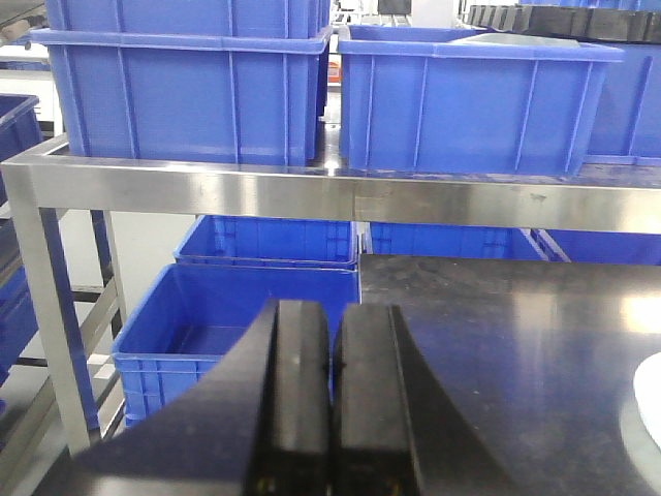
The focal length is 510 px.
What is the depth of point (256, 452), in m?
0.067
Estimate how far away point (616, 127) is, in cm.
76.0
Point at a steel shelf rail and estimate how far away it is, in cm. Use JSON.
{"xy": [609, 198], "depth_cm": 62.3}
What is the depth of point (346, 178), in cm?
63.0
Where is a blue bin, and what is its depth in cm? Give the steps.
Position in the image: (432, 103)
Opposite edges: (342, 97), (596, 107)
Apparent size = sqrt((596 - 342)^2 + (107 - 97)^2) = 254 px
True size: about 32.1 cm
Distance from the camera = focal length * true size / apparent size = 510 * 32.1 / 254 = 64.5 cm
